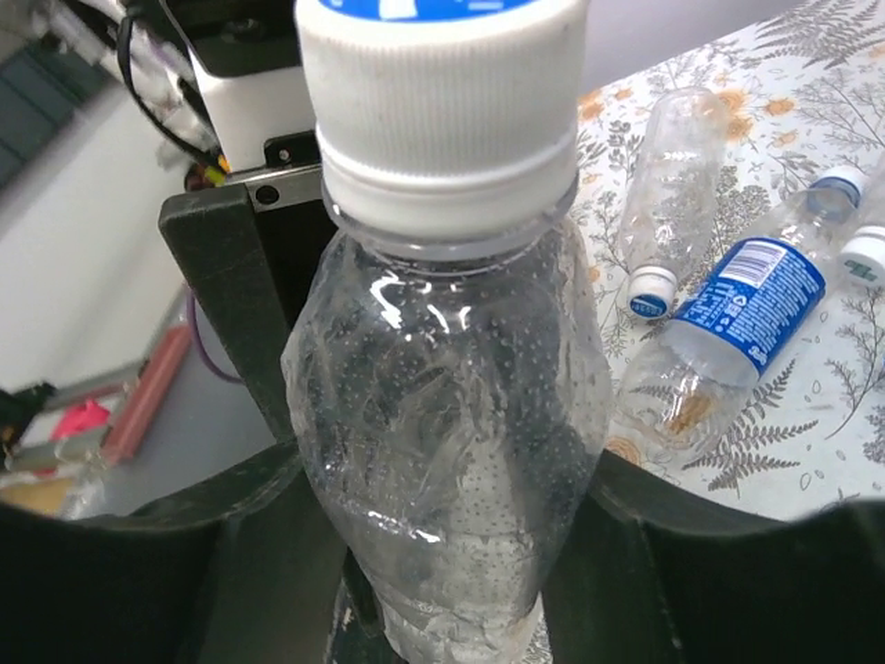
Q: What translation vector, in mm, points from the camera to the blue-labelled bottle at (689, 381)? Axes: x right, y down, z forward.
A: 158, 28, 348
